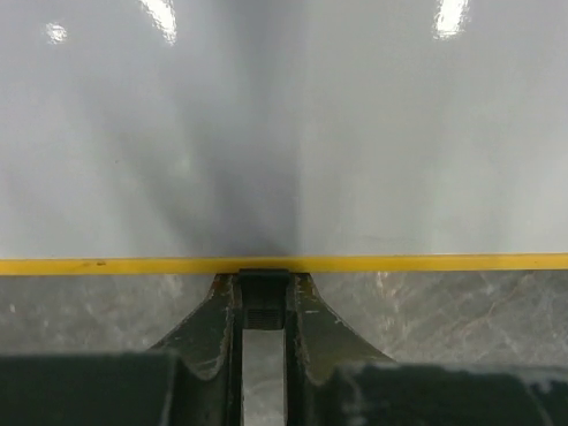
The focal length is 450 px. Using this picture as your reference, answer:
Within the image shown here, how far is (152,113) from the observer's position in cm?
13.3

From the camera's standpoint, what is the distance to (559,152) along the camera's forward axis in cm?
14.2

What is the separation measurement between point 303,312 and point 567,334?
0.118m

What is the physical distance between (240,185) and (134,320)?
0.060 m

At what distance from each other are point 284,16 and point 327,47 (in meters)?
0.015

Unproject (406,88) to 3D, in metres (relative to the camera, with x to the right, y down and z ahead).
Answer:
(0.036, -0.037, 0.135)

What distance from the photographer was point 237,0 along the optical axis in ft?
0.405

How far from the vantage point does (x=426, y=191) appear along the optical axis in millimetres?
146

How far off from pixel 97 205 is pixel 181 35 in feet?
0.192

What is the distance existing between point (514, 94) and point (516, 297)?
7.2cm

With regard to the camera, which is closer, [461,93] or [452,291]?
[461,93]

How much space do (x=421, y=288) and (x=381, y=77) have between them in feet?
0.240

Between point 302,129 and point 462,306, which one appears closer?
point 302,129

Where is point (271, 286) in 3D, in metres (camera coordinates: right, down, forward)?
(-0.004, 0.022, 0.136)

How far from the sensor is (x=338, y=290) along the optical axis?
6.14 inches

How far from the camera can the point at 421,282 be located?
6.21 inches

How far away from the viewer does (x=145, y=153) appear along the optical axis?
5.40 inches

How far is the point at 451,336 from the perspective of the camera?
163 millimetres

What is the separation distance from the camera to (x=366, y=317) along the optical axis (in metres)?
0.159

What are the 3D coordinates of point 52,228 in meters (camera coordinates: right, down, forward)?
(-0.075, 0.005, 0.143)

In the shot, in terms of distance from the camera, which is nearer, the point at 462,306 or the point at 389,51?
the point at 389,51
